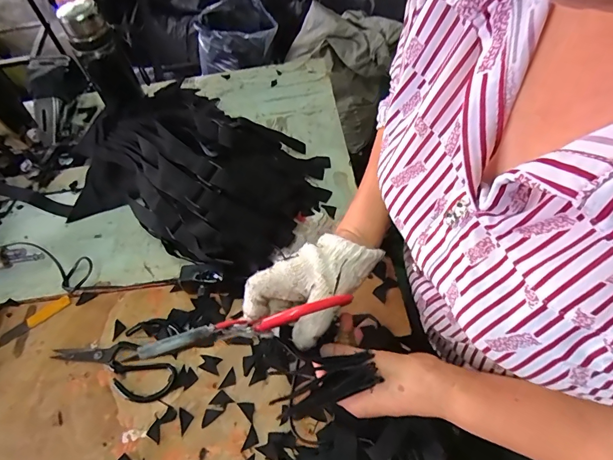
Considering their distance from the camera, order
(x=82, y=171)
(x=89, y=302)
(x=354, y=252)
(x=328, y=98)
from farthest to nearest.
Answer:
(x=328, y=98) > (x=82, y=171) > (x=89, y=302) > (x=354, y=252)

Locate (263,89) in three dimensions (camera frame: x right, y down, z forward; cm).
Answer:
(-9.7, -31.0, 84.5)

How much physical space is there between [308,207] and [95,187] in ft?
1.23

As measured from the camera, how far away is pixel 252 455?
0.46m

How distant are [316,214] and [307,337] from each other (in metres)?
0.31

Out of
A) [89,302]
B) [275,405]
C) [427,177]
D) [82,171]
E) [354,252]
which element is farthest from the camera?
[82,171]

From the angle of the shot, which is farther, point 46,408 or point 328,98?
point 328,98

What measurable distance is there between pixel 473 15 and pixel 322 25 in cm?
136.4

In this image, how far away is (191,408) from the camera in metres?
0.50

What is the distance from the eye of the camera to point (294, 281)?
0.37m

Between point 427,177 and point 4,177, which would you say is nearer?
point 427,177

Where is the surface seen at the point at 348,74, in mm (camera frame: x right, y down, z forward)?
(159, -599, 1483)

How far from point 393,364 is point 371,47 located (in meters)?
1.28

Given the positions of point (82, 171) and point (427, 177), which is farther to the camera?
point (82, 171)

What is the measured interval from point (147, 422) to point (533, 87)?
540 millimetres

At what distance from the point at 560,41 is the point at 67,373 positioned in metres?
0.64

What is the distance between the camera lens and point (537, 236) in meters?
0.21

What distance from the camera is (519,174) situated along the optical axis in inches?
6.80

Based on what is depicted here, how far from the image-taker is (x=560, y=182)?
15.9 centimetres

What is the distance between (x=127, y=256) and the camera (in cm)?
62.5

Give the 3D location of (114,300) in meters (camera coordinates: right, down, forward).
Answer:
(-0.299, 0.110, 0.588)

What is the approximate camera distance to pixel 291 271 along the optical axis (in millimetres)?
373

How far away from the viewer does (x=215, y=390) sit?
509 millimetres
